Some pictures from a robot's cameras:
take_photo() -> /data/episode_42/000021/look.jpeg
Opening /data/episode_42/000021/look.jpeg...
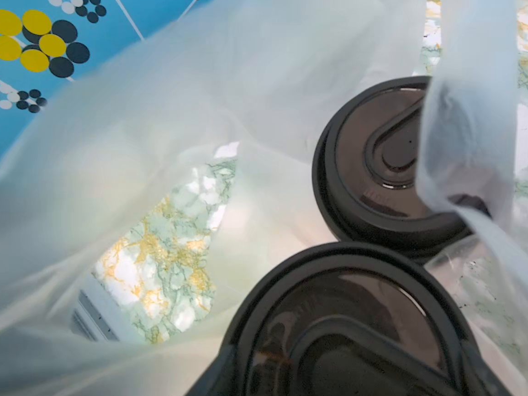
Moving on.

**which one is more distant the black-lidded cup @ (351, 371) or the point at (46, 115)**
My answer is the point at (46, 115).

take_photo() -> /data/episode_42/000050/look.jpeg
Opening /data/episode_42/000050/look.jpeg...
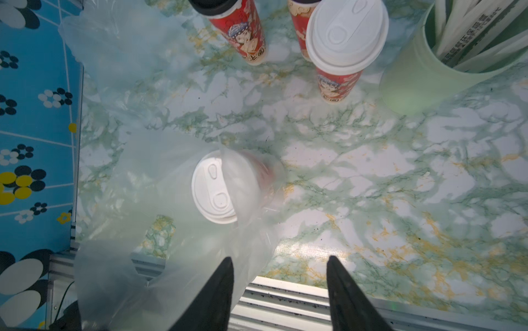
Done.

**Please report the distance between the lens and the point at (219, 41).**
It's roughly 16.9 inches from the lens.

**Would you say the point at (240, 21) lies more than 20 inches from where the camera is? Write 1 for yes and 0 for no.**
0

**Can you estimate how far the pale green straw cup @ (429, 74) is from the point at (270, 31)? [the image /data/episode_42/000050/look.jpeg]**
12.4 inches or so.

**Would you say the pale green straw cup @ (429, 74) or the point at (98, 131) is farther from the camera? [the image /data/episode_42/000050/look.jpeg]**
The point at (98, 131) is deeper.

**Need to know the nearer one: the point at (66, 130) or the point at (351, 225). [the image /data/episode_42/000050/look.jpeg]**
The point at (351, 225) is nearer the lens.

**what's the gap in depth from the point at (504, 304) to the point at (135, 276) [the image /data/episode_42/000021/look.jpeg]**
About 5.0 inches further away.

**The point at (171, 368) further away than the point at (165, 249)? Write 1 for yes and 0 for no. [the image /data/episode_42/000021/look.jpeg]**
0

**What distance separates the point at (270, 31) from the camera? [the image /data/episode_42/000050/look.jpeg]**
Maybe 15.9 inches.

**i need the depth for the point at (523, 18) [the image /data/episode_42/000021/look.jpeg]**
Somewhere near 12.3 inches.

